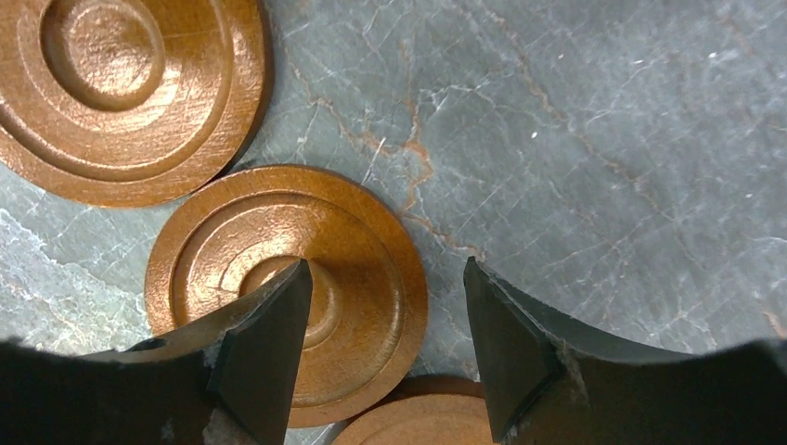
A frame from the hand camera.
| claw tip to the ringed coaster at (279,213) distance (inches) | 2 |
